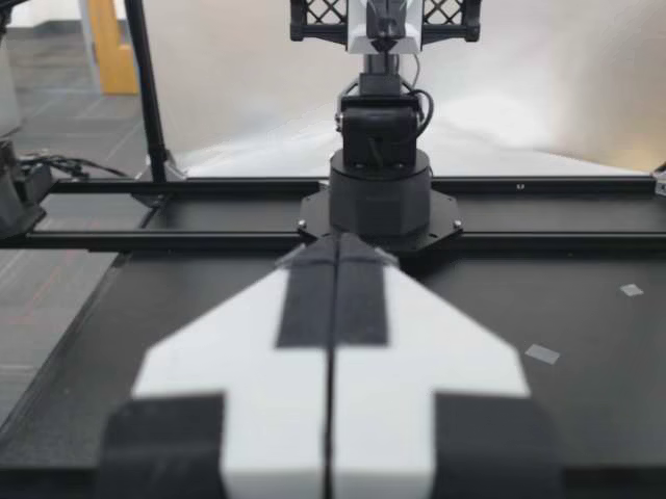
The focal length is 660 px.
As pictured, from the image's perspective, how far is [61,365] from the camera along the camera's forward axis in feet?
2.083

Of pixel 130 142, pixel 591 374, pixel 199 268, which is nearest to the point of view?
pixel 591 374

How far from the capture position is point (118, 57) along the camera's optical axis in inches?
142.97

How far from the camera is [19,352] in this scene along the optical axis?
1.731m

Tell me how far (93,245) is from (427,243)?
1.360 ft

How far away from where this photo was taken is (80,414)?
0.571 meters

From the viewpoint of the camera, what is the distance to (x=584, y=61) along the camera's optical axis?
0.942 metres

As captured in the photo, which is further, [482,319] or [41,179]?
[41,179]

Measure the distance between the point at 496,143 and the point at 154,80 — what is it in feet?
1.688

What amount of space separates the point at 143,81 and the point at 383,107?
1.264 ft

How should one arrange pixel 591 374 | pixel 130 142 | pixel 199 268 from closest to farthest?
pixel 591 374 → pixel 199 268 → pixel 130 142

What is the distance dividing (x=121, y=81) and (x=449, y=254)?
3315 millimetres

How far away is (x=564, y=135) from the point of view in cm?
99.5

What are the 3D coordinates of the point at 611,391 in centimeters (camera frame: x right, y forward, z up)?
(24.7, 58.1, -11.6)

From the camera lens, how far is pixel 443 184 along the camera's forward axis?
0.958 m

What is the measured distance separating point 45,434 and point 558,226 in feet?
2.130

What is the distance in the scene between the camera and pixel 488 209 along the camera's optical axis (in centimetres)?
91.5

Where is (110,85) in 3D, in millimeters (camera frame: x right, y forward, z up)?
(-1226, 3707, 972)

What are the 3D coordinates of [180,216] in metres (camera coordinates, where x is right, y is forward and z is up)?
(-0.206, 0.913, 0.058)

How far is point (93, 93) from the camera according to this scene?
377.4cm

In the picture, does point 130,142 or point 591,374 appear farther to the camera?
point 130,142

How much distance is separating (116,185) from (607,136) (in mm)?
731

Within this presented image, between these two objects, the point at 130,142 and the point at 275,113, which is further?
the point at 130,142
